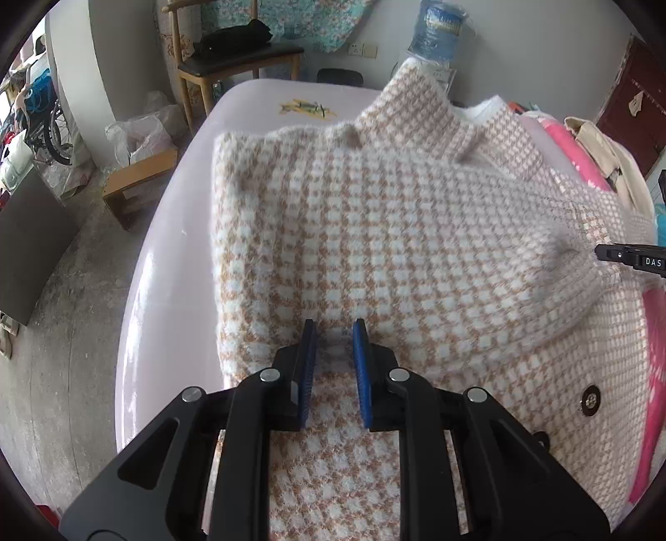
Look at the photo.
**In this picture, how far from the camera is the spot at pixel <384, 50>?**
around 1142 millimeters

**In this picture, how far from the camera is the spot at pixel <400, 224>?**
around 158 millimeters

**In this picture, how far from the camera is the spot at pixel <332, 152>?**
around 172 millimeters

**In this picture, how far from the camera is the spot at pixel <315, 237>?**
around 144 millimeters

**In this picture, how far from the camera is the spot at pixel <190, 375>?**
around 113 millimeters

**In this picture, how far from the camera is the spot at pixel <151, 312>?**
around 126 millimeters

